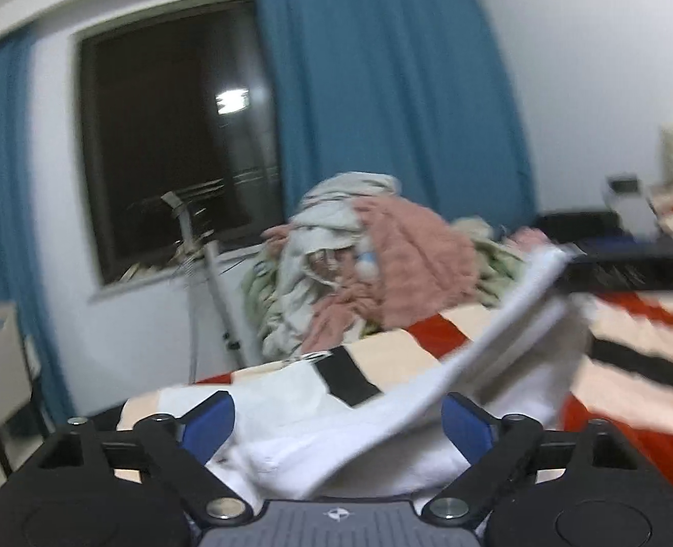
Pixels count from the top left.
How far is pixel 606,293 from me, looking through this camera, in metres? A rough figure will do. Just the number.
0.14
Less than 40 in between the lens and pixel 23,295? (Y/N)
N
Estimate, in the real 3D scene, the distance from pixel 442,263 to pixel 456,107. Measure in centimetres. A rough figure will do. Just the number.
111
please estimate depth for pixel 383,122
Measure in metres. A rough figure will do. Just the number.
1.80
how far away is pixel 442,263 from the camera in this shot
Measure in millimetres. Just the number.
1263
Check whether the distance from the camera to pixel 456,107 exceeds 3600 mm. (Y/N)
N
